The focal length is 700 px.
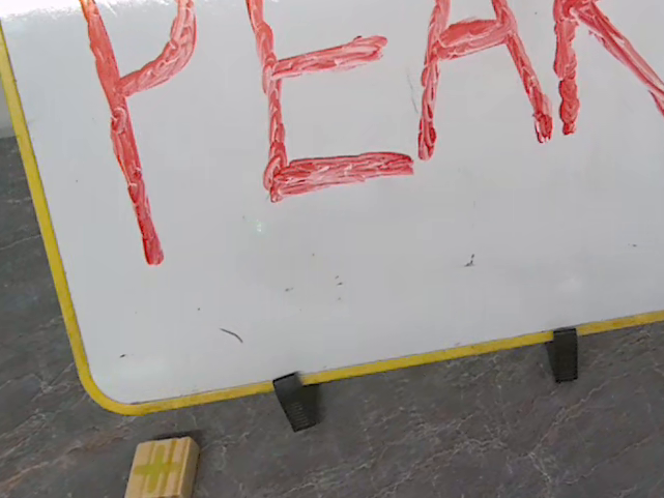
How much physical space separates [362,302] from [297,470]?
9.2 cm

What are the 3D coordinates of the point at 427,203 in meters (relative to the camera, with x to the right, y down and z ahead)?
(0.054, -0.024, 0.373)

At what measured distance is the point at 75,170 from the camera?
380 millimetres

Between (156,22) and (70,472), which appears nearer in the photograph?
(156,22)

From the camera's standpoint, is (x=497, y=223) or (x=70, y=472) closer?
(x=497, y=223)

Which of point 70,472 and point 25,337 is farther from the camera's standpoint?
point 25,337

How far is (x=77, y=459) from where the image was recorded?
43.3 centimetres

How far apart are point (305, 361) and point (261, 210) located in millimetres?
83

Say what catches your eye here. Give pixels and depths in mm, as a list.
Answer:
- whiteboard [355, 295]: 388 mm

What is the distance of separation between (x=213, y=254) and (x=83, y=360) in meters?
0.088

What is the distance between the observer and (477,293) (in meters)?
0.383

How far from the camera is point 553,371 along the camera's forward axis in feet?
1.276

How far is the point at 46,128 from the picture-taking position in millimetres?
376

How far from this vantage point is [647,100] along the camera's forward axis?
35.0 centimetres

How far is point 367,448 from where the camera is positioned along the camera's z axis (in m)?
0.393

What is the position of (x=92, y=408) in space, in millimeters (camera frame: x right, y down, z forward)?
(-135, 87, 452)

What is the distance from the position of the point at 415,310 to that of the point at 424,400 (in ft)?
0.173

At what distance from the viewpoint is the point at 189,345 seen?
40.0 centimetres
